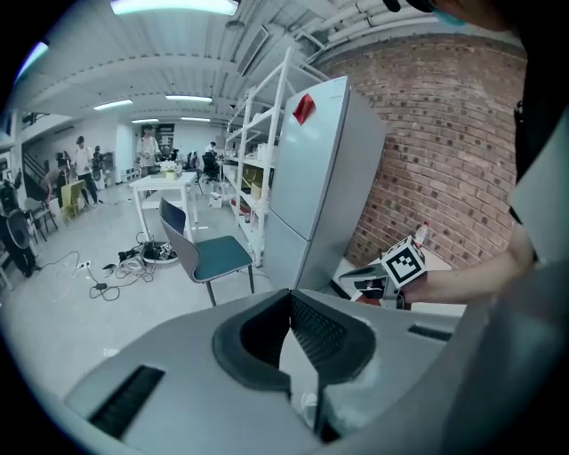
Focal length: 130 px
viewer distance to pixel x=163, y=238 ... 145 cm
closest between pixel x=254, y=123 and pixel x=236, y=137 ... pixel x=254, y=123
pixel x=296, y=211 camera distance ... 81 cm
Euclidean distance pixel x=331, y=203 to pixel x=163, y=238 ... 208 cm
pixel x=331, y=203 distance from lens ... 71 cm
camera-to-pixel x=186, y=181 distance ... 115 cm
